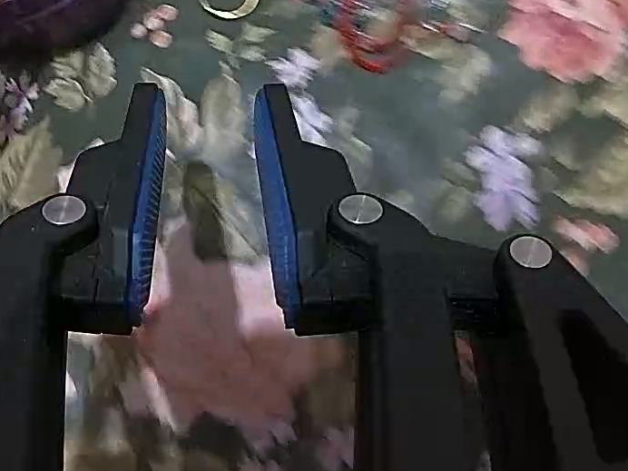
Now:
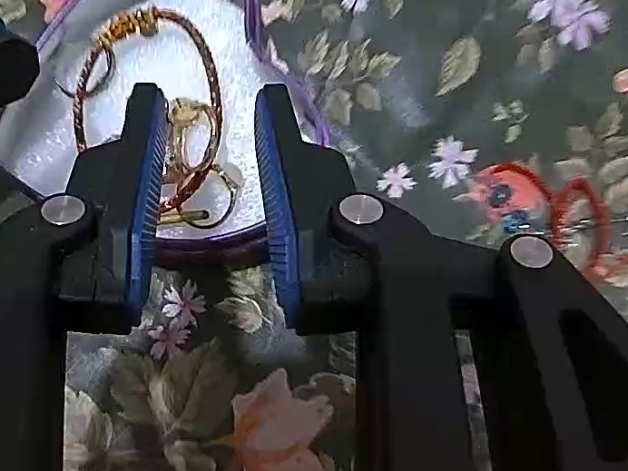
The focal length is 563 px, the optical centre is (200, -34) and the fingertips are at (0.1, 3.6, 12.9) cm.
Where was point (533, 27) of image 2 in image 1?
out of view
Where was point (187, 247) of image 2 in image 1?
[7, 24]
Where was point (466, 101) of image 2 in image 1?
out of view
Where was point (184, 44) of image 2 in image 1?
out of view
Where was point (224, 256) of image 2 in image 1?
[48, 41]
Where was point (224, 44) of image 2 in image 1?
out of view
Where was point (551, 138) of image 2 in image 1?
out of view
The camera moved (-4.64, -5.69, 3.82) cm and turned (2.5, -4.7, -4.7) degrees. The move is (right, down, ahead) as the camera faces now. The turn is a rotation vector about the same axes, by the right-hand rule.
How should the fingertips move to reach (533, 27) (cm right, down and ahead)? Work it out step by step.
Match in image 1: out of view, so can't triangulate
Estimated depth ≈ 15.7 cm
Right of the camera ≈ 10.7 cm
Down from the camera ≈ 2.0 cm
Offset = (right, down, depth) - fingertips = (10.7, 2.0, 15.7) - (0.1, 3.6, 12.9) = (10.6, -1.6, 2.8) cm
Is that point where the fingertips would close? no
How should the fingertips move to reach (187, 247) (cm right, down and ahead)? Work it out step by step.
Match in image 1: (7, 24)
Lens distortion: too large to triangulate
Estimated depth ≈ 13.6 cm
Right of the camera ≈ -0.4 cm
Down from the camera ≈ 7.5 cm
Offset = (right, down, depth) - fingertips = (-0.4, 7.5, 13.6) - (0.1, 3.6, 12.9) = (-0.5, 3.9, 0.7) cm
Is that point where the fingertips would close? no
